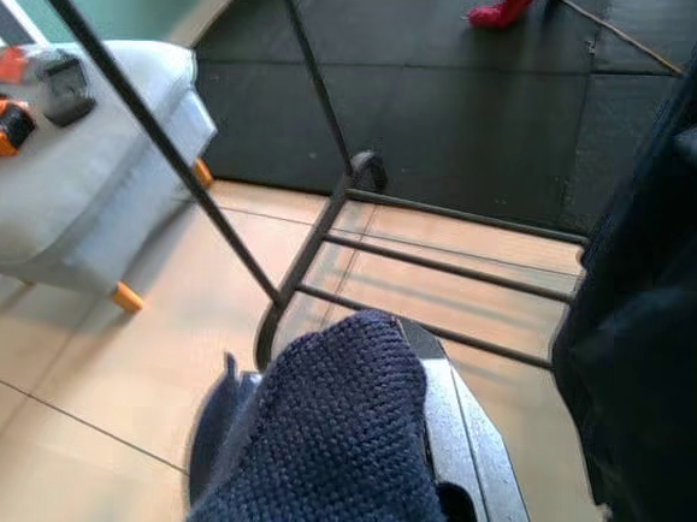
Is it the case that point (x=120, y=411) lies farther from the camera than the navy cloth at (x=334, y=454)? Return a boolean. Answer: true
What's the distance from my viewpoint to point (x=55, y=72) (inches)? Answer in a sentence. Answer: The range from the camera to point (x=55, y=72) is 36.6 in.
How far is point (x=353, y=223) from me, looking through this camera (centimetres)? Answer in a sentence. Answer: Point (x=353, y=223) sits 103.5 cm from the camera.
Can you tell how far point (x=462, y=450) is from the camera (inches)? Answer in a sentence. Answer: The z-distance from the camera to point (x=462, y=450) is 2.9 in.
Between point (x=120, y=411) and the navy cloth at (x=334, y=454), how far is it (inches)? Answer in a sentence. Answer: The distance separating the navy cloth at (x=334, y=454) and point (x=120, y=411) is roughly 40.8 in.
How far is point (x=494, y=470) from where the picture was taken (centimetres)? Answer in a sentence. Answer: The depth of point (x=494, y=470) is 7.1 cm.
